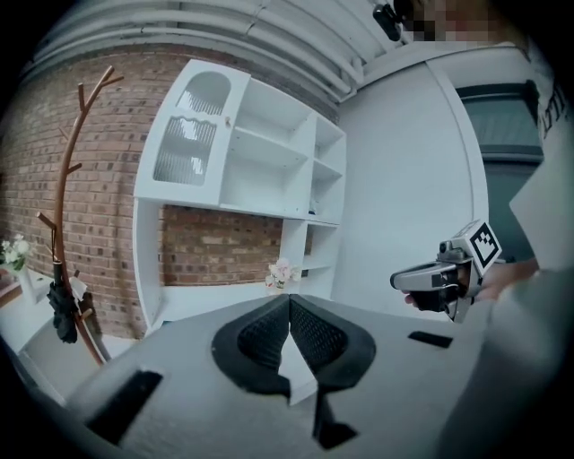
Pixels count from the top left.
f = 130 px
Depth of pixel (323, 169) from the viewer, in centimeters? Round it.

Roughly 76 cm.

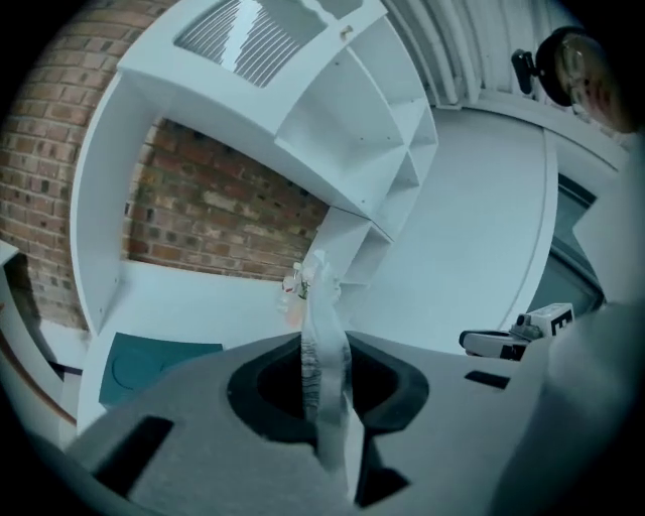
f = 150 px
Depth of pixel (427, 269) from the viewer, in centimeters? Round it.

Roughly 85 cm.

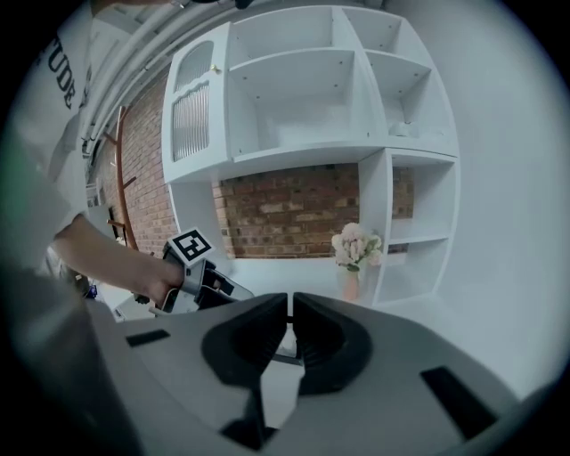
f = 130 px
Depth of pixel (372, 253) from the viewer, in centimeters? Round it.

Roughly 31 cm.

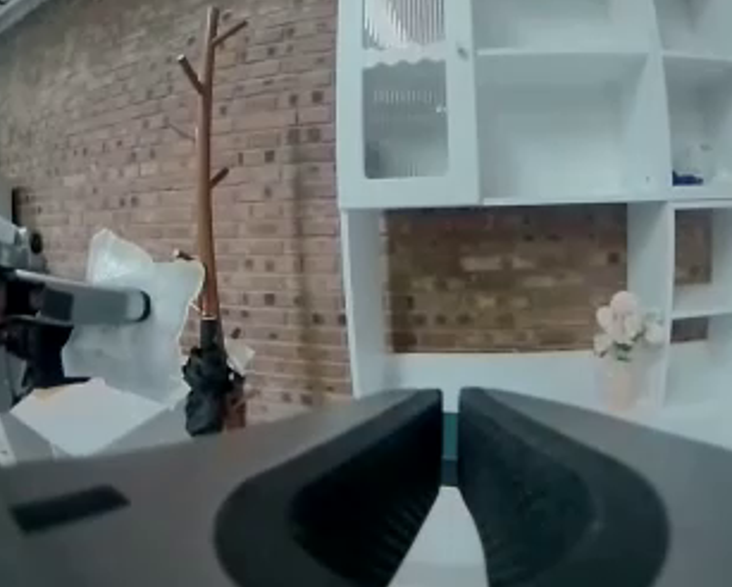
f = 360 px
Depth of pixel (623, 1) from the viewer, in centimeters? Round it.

Roughly 53 cm.

